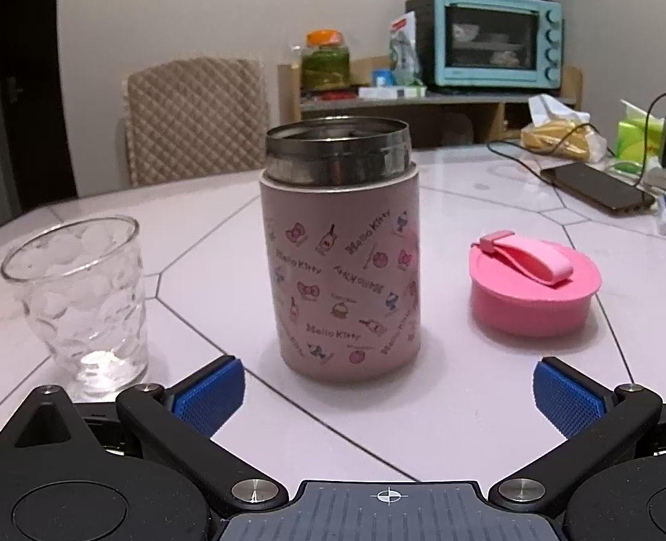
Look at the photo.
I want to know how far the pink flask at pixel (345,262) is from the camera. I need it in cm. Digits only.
20.6
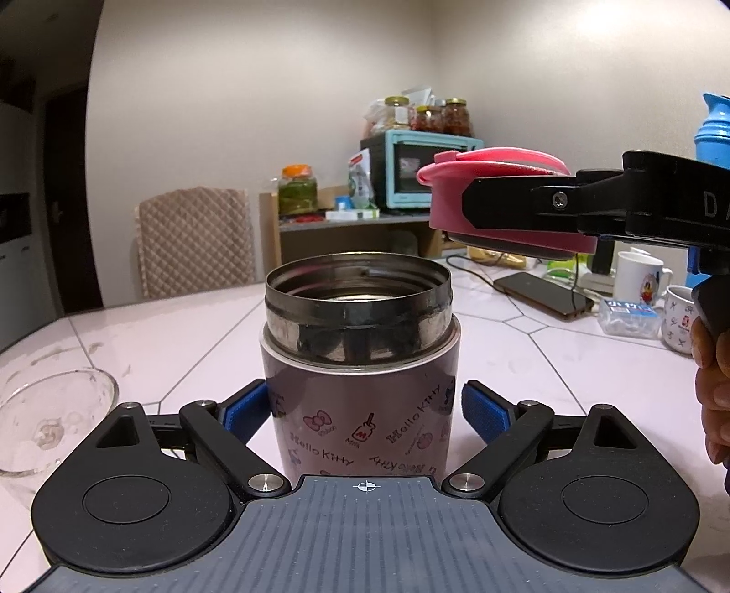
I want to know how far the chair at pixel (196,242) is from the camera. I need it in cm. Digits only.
104.9
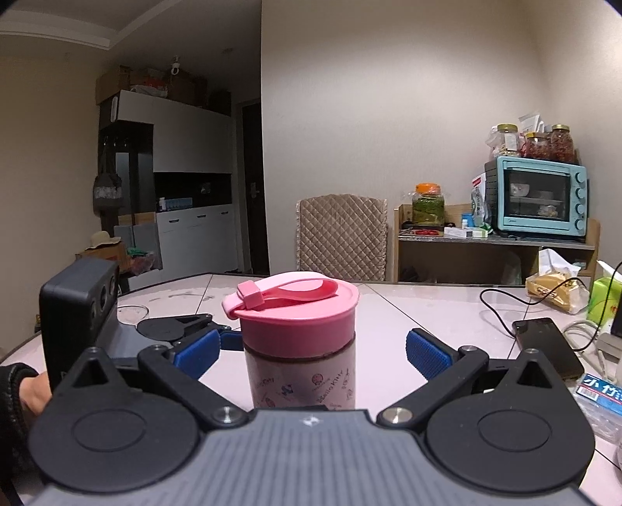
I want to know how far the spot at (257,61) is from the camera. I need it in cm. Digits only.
220.0
